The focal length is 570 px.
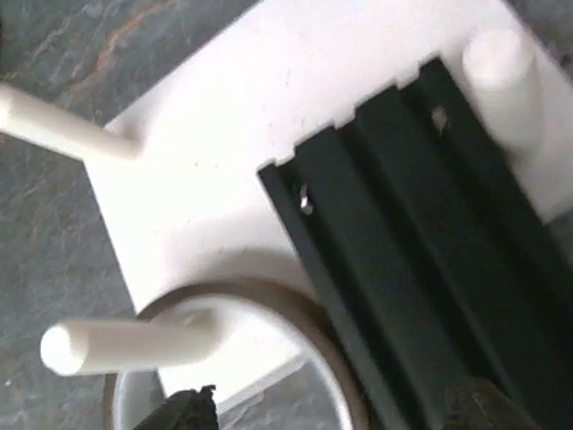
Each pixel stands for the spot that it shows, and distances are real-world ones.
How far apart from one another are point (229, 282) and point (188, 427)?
9.0 centimetres

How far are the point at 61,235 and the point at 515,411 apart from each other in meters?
0.21

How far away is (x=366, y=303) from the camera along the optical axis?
14.5cm

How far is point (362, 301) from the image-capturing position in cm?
14.6

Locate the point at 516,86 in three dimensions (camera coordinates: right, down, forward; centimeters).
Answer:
(4.4, -2.4, 10.6)

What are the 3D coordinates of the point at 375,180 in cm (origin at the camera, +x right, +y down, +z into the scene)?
(2.3, -0.9, 14.8)

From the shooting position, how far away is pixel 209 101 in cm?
20.3

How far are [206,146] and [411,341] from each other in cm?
10.2

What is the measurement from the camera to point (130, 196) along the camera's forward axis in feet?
0.69

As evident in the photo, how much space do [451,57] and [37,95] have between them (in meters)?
0.19

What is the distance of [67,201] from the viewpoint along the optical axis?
24.6cm

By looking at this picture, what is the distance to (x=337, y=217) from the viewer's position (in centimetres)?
14.9

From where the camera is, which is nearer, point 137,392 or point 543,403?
point 543,403

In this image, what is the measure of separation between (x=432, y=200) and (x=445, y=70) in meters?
0.03

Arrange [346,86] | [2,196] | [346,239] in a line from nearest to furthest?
[346,239]
[346,86]
[2,196]

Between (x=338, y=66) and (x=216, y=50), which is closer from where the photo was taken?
(x=338, y=66)

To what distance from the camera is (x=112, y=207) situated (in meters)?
0.21

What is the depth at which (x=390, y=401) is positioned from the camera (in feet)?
0.46

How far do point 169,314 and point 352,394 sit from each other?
2.36 inches

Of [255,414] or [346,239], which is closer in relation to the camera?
[346,239]

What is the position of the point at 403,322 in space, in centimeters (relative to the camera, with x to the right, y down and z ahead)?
(2.9, 2.7, 14.0)

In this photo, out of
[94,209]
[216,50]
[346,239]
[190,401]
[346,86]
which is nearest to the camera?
[190,401]

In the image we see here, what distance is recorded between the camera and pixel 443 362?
136mm
